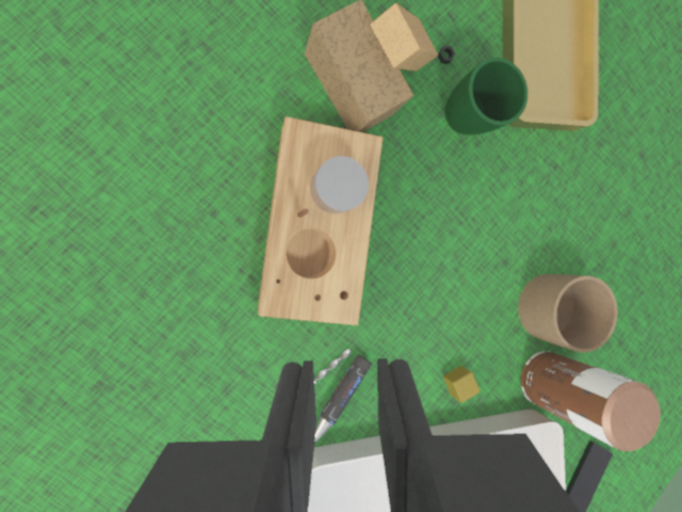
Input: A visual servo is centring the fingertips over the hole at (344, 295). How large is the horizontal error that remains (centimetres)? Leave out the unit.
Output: 6.9
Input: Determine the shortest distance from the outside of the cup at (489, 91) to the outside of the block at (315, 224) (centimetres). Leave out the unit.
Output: 8.9
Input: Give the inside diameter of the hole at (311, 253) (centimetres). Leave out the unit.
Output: 4.8
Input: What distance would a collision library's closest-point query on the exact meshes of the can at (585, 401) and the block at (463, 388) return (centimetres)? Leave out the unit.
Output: 6.7
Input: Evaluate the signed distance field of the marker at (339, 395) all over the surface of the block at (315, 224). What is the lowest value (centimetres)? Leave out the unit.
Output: 4.0
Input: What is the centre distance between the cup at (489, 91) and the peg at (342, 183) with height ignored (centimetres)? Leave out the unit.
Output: 18.9
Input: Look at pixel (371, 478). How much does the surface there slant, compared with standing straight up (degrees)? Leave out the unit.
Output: 90
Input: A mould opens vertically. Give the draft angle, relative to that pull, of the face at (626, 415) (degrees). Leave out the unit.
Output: 90
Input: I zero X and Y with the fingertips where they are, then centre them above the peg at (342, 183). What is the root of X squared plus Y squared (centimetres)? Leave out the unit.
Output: 10.8
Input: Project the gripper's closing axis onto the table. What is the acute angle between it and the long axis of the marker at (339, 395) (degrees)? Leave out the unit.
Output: 54
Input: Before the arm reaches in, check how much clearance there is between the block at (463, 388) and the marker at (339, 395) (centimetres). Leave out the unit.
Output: 9.1
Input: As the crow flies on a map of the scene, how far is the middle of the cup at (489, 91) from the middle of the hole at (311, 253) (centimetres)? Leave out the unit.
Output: 24.5
